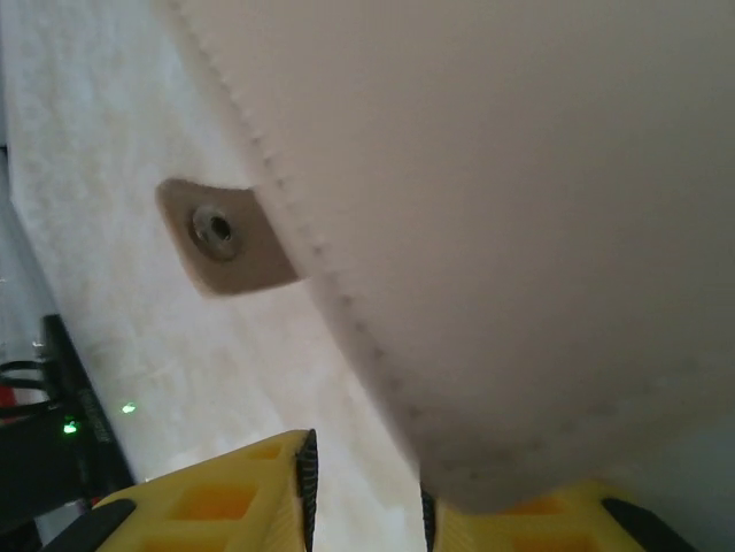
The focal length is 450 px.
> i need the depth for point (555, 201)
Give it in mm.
68 millimeters
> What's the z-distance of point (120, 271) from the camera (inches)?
8.6 inches
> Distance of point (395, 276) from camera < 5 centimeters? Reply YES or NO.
NO
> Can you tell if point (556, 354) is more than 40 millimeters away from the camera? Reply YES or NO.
YES
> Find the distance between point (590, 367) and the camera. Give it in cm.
6.9 centimeters
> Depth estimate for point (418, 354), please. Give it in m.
0.091 meters
